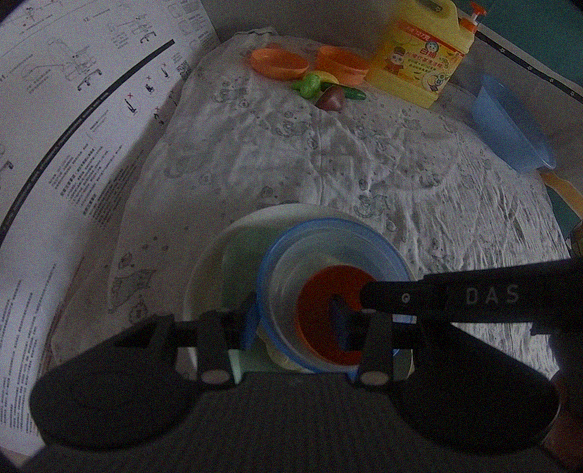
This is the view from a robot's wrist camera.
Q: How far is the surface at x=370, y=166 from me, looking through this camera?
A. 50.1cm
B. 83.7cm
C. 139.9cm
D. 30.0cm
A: D
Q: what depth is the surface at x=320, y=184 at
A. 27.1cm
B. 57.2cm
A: A
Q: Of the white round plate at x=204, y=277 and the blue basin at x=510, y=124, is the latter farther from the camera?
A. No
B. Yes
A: B
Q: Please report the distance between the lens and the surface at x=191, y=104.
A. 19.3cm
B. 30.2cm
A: B
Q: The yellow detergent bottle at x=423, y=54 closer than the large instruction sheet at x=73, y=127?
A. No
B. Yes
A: A
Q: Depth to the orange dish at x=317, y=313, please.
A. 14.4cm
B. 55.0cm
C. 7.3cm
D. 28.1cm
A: A
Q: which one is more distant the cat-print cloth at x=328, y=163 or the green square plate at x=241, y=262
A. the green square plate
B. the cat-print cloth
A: B
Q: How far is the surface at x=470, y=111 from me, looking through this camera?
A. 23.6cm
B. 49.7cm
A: B
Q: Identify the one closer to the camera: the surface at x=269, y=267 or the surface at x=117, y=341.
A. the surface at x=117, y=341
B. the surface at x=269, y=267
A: A
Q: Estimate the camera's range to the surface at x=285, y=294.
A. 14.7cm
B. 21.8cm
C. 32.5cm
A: A
